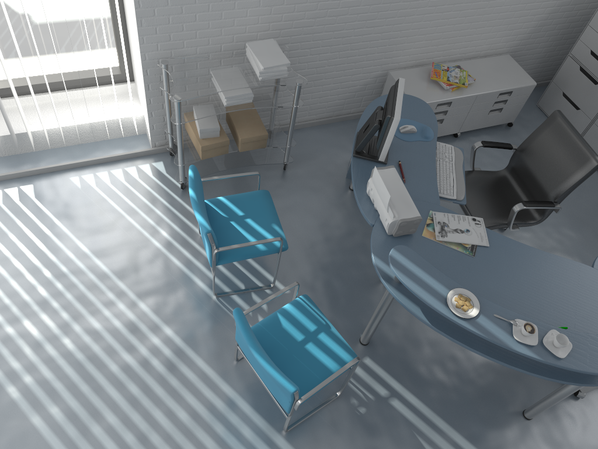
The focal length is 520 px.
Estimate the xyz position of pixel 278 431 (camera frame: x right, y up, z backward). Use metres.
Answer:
(-0.11, -1.14, -2.85)

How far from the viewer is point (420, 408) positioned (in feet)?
9.96

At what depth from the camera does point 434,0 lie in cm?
384

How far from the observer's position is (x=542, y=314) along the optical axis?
263cm

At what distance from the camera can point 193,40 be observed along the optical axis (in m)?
3.34

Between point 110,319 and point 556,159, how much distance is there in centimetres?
298

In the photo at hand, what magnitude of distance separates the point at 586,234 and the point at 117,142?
146 inches

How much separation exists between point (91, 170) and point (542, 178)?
3.14 m

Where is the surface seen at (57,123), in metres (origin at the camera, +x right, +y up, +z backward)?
(-1.74, 0.73, -3.73)

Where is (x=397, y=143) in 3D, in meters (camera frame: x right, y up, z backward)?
(0.62, 0.51, -3.26)

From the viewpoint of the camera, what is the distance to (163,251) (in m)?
3.44

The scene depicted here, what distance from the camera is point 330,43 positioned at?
379cm

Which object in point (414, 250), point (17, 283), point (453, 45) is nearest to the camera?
point (414, 250)

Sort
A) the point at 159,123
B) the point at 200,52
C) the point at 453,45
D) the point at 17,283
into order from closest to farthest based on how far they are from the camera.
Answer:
the point at 17,283
the point at 200,52
the point at 159,123
the point at 453,45

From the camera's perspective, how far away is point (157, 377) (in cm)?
294

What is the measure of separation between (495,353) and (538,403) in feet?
2.54

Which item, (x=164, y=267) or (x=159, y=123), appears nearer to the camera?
(x=164, y=267)

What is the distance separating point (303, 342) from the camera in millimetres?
2753

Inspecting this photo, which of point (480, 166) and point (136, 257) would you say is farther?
point (480, 166)

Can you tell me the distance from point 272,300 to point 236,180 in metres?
1.04

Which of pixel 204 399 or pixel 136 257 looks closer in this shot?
pixel 204 399

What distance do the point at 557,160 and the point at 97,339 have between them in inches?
121

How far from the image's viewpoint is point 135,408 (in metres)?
2.82
